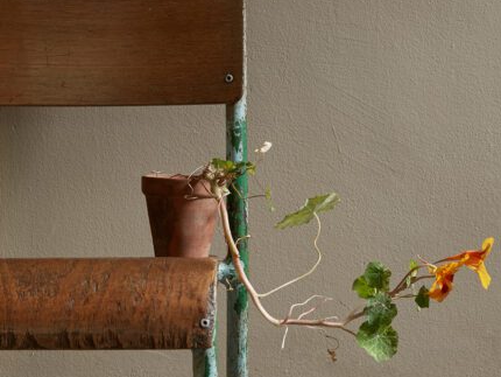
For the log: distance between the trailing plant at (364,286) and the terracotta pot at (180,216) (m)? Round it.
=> 0.2
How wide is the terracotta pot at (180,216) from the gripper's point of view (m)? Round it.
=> 0.1
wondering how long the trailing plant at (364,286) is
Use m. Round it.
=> 0.3
